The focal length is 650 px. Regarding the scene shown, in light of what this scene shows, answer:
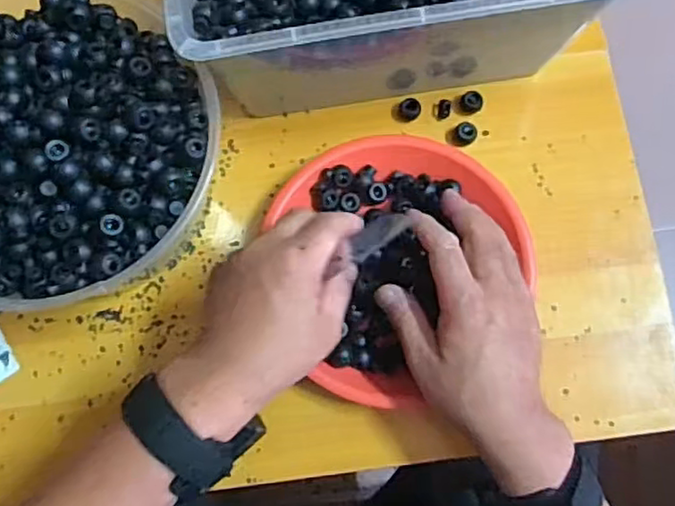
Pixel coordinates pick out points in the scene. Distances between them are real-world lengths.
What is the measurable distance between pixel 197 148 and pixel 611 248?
1.037ft

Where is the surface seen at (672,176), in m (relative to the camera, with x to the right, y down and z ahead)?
(0.562, -0.128, 1.108)

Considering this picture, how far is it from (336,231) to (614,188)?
239 mm

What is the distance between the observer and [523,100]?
0.522m

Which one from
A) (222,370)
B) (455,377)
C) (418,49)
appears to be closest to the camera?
(222,370)

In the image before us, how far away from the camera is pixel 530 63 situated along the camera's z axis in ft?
1.646

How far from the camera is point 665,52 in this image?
1.074m

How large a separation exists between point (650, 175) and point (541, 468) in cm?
89.0

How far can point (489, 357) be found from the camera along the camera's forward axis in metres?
0.400

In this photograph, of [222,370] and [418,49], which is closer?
[222,370]

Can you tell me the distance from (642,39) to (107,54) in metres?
0.958

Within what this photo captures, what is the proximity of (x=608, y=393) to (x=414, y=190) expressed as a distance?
0.203m

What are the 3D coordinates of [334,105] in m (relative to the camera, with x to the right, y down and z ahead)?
(-0.002, -0.118, 0.524)

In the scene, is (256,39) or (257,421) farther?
(257,421)

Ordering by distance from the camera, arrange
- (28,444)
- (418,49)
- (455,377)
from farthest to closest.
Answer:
(418,49)
(28,444)
(455,377)

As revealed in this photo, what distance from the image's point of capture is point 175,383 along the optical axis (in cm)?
36.6

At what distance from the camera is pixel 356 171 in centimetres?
49.2

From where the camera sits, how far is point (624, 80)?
112.9 cm

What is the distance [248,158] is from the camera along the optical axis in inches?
20.33

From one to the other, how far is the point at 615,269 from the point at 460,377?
177 mm

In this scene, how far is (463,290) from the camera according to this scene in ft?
1.331

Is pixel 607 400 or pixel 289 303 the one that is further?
pixel 607 400

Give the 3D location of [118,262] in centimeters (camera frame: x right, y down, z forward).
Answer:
(-13.8, 0.6, 40.5)
